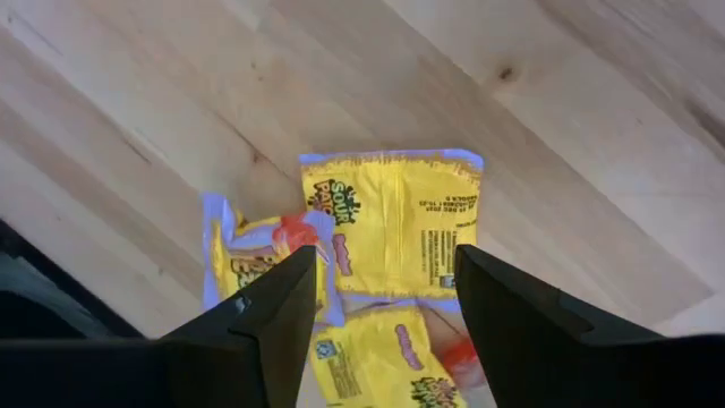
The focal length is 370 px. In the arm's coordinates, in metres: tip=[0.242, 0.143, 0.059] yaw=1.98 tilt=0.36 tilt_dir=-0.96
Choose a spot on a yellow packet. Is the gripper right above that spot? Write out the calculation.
Yellow packet: at (399, 196)
Spot straight below the gripper: (430, 196)
Gap right in the picture ≈ -0.014 m
Gap up in the picture ≈ -0.002 m
Picture right, in the arm's axes = (cos(yaw), sin(yaw)) = (cos(1.98), sin(1.98)) = (-0.398, 0.917)
Picture up, in the arm's axes = (-sin(yaw), cos(yaw)) = (-0.917, -0.398)
Move = gap right · picture right + gap up · picture up = -0.014 · (-0.398, 0.917) + (-0.002) · (-0.917, -0.398) = (0.007, -0.012) m
Goal = tip + move = (0.242, 0.143) + (0.007, -0.012) = (0.249, 0.131) m
Length of the move = √(0.007² + (-0.012)²) = 0.014 m
Lined up (within 0.02 m)? 0.014 < 0.02, so yes
